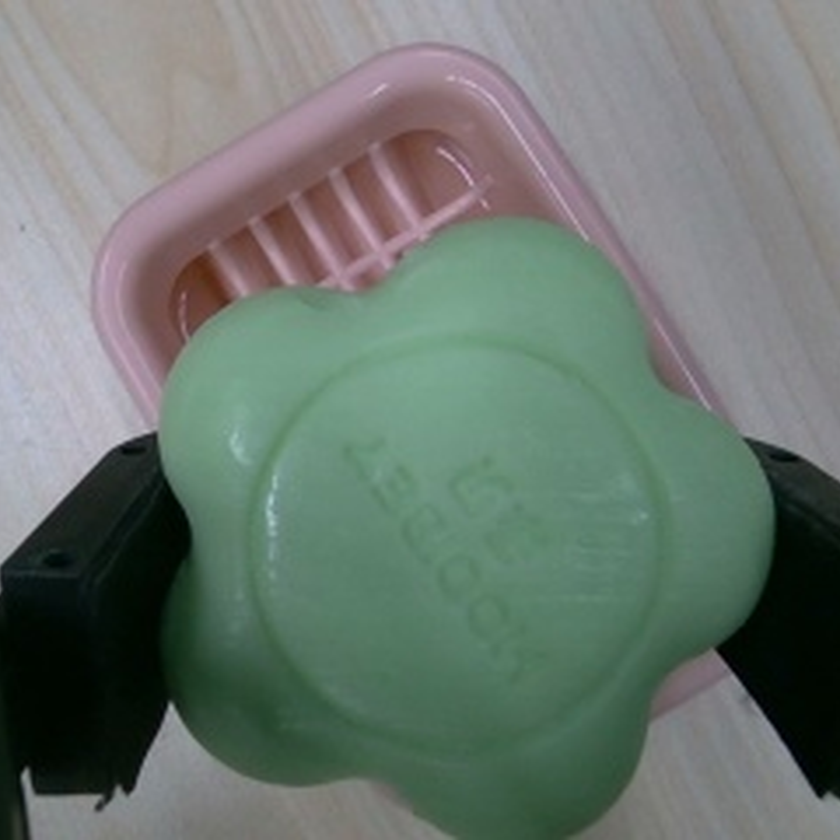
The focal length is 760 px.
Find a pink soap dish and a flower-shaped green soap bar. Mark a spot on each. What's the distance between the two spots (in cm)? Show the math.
Pink soap dish: pixel (414, 148), depth ≈ 13.9 cm
Flower-shaped green soap bar: pixel (481, 516), depth ≈ 7.0 cm
Gap across the image ≈ 5.8 cm
Depth gap = 13.9 - 7.0 = 6.9 cm
Distance = √(gap across the image² + depth gap²) = √(5.8² + 6.9²) = 9.0 cm
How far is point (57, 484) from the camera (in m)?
0.164
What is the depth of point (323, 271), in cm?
14.5
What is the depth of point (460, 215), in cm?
14.2
